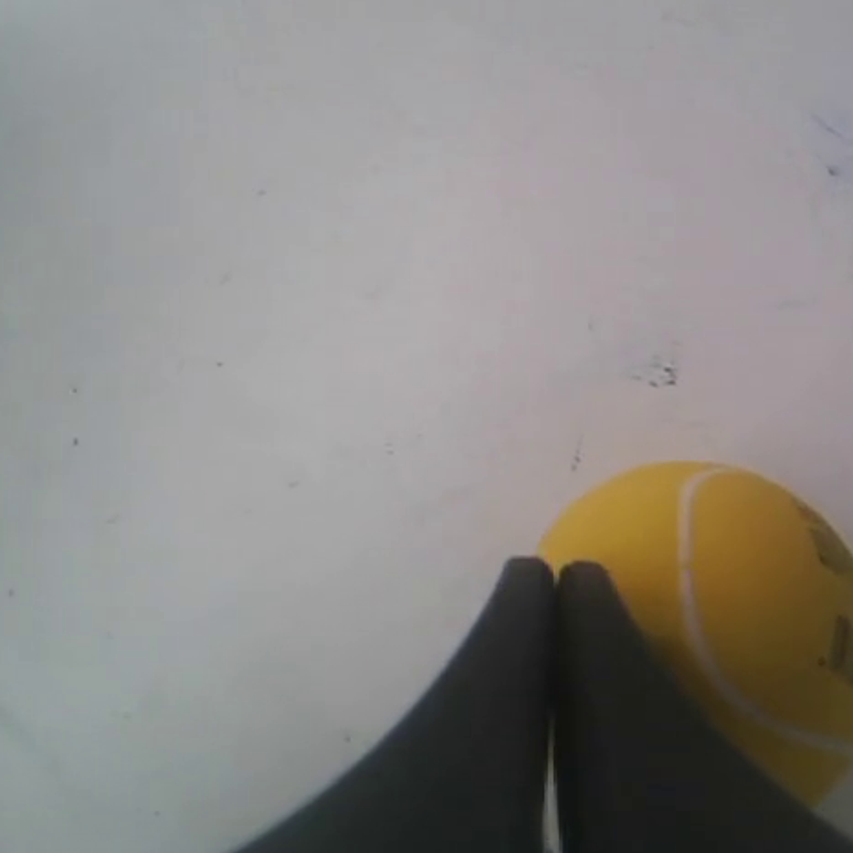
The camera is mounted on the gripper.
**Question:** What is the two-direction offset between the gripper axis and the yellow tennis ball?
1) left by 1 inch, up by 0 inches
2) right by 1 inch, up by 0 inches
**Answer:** 2) right by 1 inch, up by 0 inches

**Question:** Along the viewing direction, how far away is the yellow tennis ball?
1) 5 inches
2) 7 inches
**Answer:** 1) 5 inches

